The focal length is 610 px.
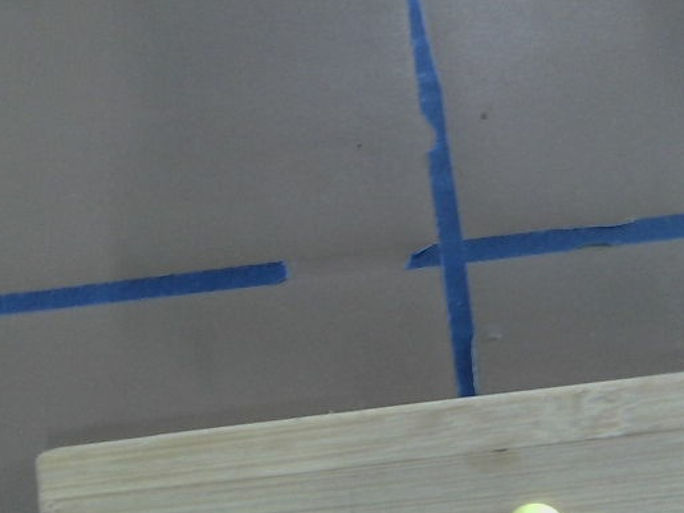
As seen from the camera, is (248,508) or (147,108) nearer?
(248,508)

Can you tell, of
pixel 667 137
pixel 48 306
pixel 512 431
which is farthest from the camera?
pixel 48 306

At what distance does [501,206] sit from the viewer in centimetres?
26.3

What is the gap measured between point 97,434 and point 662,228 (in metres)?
0.26

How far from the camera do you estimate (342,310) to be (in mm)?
267

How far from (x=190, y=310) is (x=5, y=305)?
93 mm

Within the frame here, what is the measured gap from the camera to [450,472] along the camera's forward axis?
0.24 m

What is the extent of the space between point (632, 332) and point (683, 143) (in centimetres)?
8.0

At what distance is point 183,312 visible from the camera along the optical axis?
0.28 meters

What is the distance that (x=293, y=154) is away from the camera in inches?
10.93

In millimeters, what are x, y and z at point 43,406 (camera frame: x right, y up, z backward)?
(-139, -70, -281)

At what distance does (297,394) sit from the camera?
266 millimetres

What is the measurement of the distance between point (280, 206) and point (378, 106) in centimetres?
6.3

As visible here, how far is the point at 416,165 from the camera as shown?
0.885ft

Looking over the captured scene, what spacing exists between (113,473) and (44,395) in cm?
5.6

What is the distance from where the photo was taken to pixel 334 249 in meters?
0.27

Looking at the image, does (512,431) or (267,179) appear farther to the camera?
(267,179)

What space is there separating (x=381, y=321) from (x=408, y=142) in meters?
0.08

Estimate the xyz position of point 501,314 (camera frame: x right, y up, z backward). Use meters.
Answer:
(0.067, -0.024, -0.258)

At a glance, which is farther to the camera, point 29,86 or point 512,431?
point 29,86

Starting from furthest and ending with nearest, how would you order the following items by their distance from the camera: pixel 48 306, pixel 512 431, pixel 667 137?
pixel 48 306
pixel 667 137
pixel 512 431

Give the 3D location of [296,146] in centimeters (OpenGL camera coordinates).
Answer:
(-2.1, 5.0, -27.8)

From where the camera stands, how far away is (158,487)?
25.2cm
